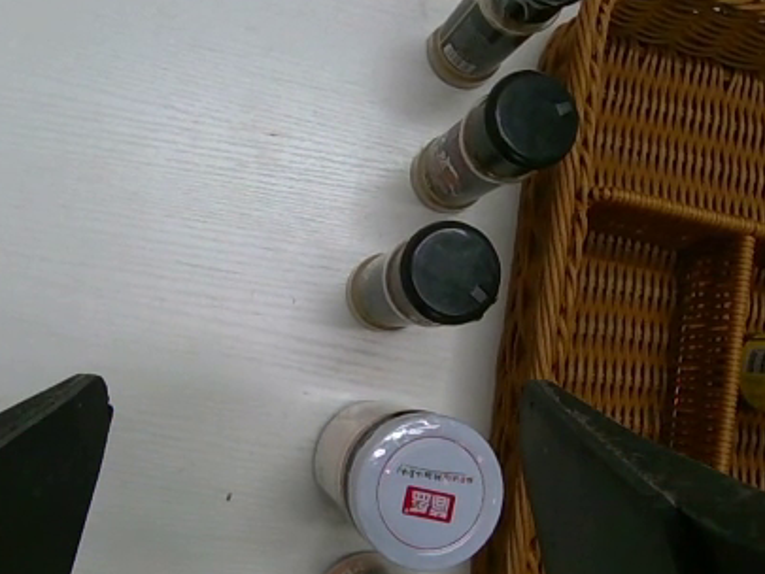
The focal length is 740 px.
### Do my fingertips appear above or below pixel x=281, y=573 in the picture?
above

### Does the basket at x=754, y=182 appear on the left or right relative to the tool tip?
right

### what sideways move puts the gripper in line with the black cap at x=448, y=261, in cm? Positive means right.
+4.8

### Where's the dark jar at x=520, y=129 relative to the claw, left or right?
right

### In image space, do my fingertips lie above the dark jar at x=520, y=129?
no

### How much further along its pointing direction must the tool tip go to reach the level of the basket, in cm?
25.1

